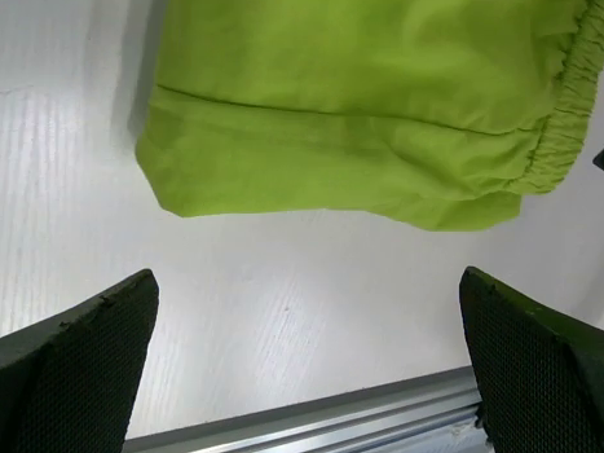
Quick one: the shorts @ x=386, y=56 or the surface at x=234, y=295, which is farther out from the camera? The surface at x=234, y=295.
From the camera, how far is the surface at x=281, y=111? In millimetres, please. Roughly 221 mm.
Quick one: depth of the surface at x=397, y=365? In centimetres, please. Roughly 43.8 cm.
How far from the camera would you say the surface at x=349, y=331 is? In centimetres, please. Roughly 37.9 cm.
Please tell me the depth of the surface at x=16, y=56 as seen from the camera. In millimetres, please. Roughly 184 mm.
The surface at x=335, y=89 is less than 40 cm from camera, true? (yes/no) Yes.
